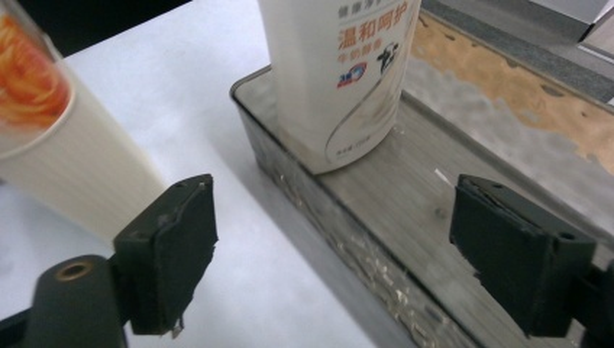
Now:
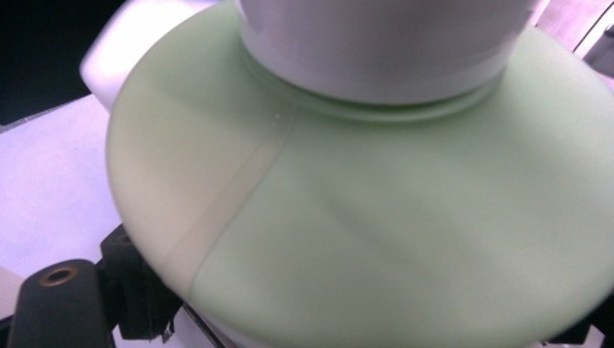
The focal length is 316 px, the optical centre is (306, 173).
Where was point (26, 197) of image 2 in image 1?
[129, 87]
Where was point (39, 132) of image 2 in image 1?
[138, 37]
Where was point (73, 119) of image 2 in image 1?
[164, 27]
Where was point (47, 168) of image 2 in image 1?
[144, 66]
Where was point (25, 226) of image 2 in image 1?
[129, 109]
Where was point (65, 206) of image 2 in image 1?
[160, 95]
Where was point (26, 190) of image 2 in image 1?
[129, 82]
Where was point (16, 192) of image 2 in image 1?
[122, 82]
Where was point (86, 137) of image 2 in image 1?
[176, 41]
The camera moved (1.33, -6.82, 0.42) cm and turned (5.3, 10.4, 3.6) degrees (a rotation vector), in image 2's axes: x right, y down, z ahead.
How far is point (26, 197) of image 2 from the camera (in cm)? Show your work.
Match in image 1: (129, 87)
Lens distortion: small
Without the rotation = (129, 87) rotated by (-5.3, -10.4, -3.6) degrees = (44, 123)
Shift in y = 123 - 197 = -74 px
Pixels from centre = 123 - 173 = -50 px
Depth = (focal length * move down - pixels from centre * move ahead) / shift = (316 * (-6.82) - (-50) * 0.42) / (-74) = (-2155.12 - (-21)) / (-74) = -2134.12 / (-74) = 28.8 cm
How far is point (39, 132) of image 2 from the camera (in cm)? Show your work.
Match in image 1: (138, 37)
Lens distortion: small
Without the rotation = (138, 37) rotated by (-5.3, -10.4, -3.6) degrees = (55, 69)
Shift in y = 69 - 132 = -63 px
Pixels from centre = 69 - 173 = -104 px
Depth = (focal length * move down - pixels from centre * move ahead) / shift = (316 * (-6.82) - (-104) * 0.42) / (-63) = (-2155.12 - (-43.68)) / (-63) = -2111.44 / (-63) = 33.5 cm
